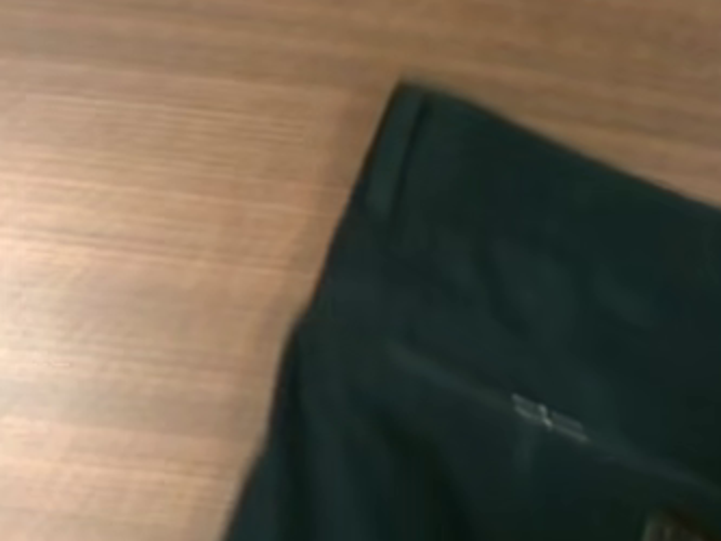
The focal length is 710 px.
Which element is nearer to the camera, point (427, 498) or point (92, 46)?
point (427, 498)

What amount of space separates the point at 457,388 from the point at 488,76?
123 millimetres

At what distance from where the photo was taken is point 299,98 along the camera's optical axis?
10.96 inches

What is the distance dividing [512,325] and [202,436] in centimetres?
12.2

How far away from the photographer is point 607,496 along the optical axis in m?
0.259

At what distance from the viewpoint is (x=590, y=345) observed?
0.878ft

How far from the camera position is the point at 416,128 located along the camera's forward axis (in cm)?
27.8

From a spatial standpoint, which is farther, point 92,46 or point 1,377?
point 92,46

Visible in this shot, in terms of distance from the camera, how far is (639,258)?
0.274 metres

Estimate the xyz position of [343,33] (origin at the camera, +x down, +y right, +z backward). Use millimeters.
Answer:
(-94, -7, -284)

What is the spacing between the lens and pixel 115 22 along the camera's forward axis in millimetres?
280

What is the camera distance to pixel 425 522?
25.1 cm

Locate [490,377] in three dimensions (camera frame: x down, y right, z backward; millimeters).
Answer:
(40, 47, -264)

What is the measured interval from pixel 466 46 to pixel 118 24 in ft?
0.460

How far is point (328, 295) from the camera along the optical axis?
266 millimetres

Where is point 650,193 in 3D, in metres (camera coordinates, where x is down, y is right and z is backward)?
(-0.029, 0.111, -0.279)

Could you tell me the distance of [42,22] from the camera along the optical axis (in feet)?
0.913

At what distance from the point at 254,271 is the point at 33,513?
0.121 meters

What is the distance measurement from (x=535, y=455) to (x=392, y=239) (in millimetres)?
95

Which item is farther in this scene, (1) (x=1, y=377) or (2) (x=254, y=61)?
(2) (x=254, y=61)

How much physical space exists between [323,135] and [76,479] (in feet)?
0.526
